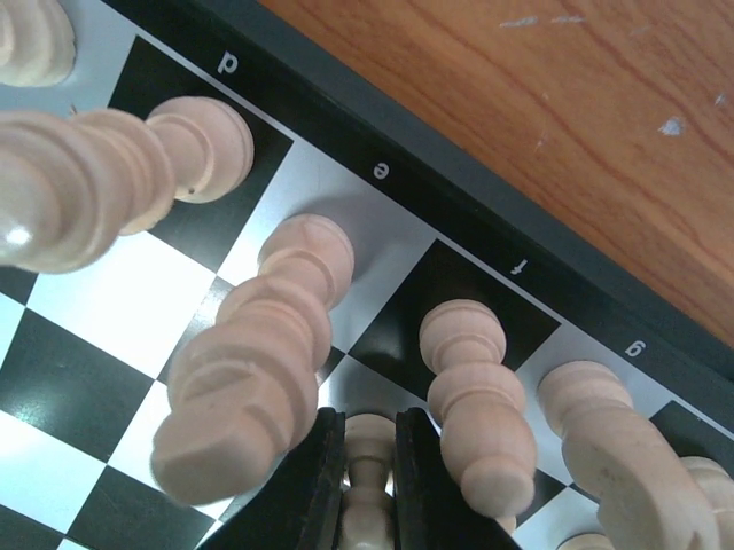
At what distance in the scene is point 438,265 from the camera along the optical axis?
0.286 feet

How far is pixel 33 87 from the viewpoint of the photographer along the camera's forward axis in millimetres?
80

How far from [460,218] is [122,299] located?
0.072 metres

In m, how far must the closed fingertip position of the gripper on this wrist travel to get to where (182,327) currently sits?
0.046

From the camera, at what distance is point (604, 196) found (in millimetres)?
97

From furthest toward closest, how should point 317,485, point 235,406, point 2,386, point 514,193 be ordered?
point 2,386
point 514,193
point 317,485
point 235,406

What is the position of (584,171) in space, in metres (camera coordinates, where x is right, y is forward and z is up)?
(0.046, 0.095, 0.022)

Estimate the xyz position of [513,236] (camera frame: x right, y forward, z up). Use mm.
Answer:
(27, 84, 7)

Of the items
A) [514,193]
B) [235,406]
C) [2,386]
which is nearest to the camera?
[235,406]

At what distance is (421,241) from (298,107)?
33 mm

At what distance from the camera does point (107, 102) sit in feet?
0.262

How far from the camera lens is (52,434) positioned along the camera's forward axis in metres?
0.109

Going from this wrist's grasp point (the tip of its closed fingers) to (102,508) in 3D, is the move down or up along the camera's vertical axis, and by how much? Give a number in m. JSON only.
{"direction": "down", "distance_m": 0.028}

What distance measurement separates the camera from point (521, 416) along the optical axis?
6.3cm

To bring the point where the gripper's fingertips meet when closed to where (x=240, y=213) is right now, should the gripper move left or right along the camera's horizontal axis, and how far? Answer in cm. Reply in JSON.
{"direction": "left", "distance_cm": 2.5}

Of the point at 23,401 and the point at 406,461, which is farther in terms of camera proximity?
the point at 23,401

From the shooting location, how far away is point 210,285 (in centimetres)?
9.2

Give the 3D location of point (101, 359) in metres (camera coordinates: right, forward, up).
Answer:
(-0.060, 0.100, -0.019)

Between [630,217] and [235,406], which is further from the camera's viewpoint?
[630,217]

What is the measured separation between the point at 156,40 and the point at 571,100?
79mm

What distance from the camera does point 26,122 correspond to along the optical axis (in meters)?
0.039

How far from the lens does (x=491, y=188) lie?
3.20 inches

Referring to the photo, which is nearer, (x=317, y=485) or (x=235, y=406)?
(x=235, y=406)

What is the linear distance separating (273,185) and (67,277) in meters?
0.050

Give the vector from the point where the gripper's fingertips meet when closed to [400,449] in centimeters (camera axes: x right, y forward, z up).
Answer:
(0.4, -2.1, 0.5)

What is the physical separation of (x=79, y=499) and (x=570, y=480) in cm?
12.5
